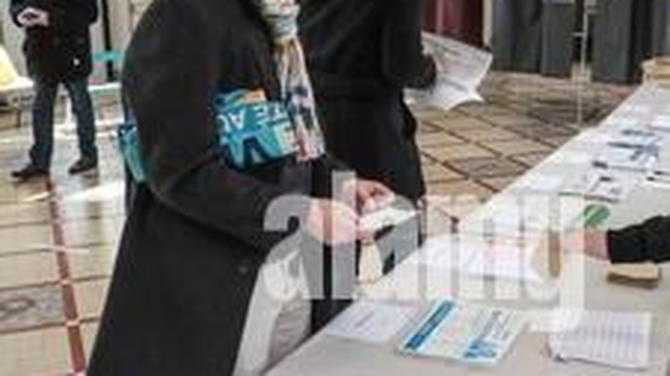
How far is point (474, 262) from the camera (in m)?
2.191
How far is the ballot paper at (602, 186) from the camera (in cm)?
287.1
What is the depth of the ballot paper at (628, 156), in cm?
324.2
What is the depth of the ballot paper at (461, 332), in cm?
173.3
